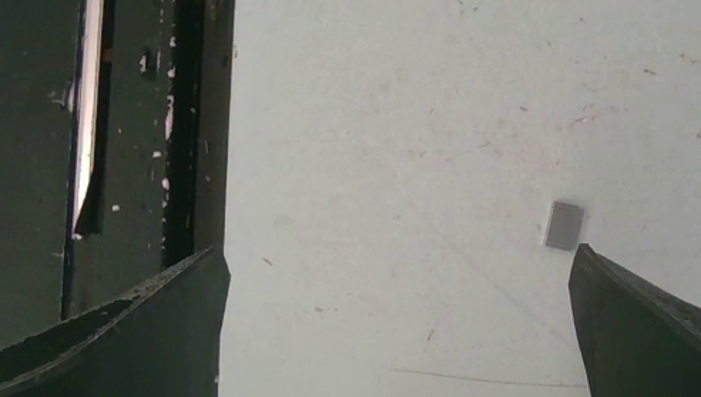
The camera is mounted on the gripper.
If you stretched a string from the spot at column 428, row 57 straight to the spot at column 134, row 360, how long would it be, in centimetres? Around 24.9 cm.
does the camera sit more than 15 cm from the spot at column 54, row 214 Yes.
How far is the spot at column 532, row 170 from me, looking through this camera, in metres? Around 0.298 m.
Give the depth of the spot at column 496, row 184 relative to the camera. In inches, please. 11.9 in.
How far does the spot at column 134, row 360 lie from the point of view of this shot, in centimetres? 10.1 cm or so.
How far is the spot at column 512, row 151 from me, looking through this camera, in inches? It's 11.9 in away.
